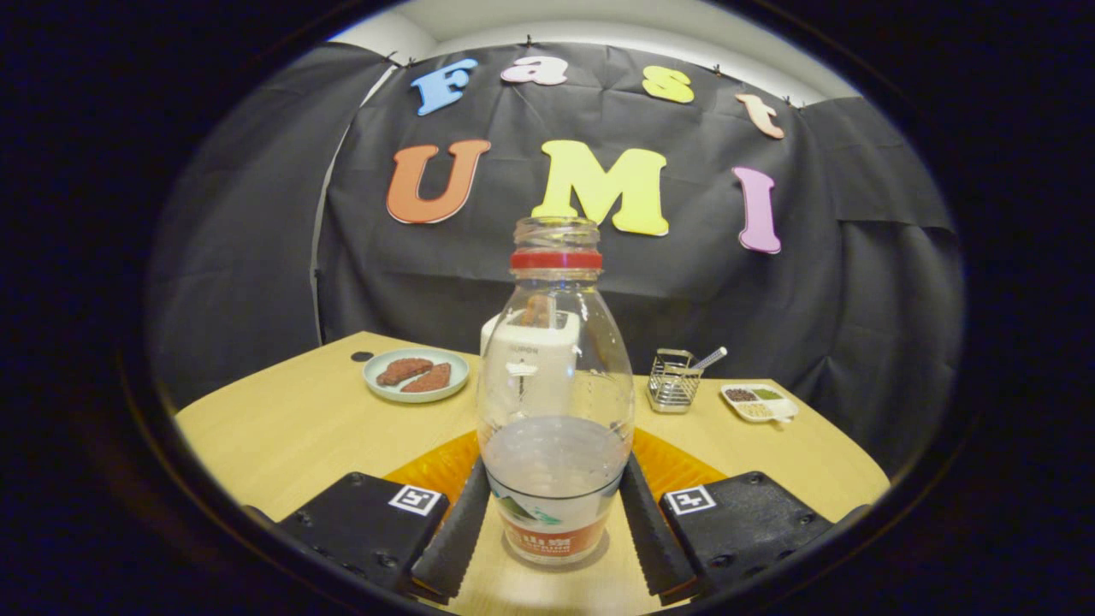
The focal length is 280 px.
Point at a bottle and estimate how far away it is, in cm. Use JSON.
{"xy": [557, 390], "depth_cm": 8.6}
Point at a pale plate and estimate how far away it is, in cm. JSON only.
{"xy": [439, 356], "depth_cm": 53.6}
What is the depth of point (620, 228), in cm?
63.8
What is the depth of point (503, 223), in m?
0.663
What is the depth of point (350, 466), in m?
0.216
